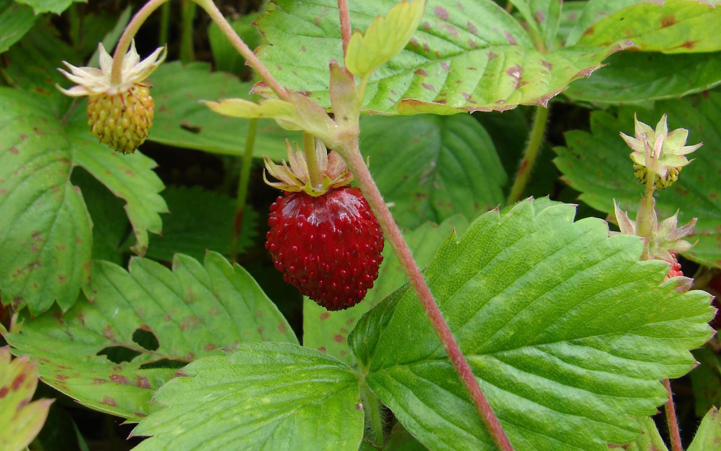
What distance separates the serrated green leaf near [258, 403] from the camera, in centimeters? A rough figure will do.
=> Its depth is about 10 cm.
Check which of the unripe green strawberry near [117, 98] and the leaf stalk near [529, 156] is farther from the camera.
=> The leaf stalk.
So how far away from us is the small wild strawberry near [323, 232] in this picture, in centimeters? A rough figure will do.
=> 11 cm, roughly.
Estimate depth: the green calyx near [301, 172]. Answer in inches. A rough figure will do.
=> Estimated at 4 in.
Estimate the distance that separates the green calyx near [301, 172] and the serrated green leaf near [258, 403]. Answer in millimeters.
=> 25 mm
